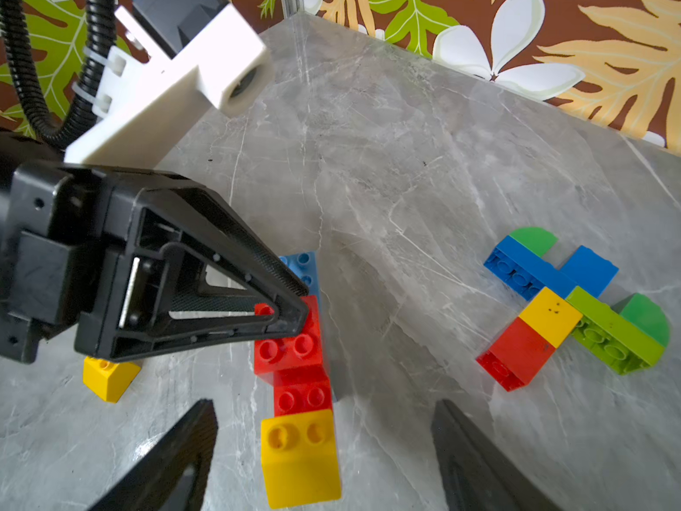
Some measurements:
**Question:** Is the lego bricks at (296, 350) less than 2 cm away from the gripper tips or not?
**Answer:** No.

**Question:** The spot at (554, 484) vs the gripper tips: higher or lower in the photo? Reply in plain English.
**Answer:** In the photo, the spot at (554, 484) appears lower than the gripper tips.

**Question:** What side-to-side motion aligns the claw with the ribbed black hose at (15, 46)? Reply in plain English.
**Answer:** Probably 14.1 cm left.

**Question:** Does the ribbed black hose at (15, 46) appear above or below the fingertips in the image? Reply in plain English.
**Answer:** In the image, the ribbed black hose at (15, 46) is above the fingertips.

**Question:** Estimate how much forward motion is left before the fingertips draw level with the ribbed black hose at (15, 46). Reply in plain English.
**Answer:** 9.3 cm from the fingertips.

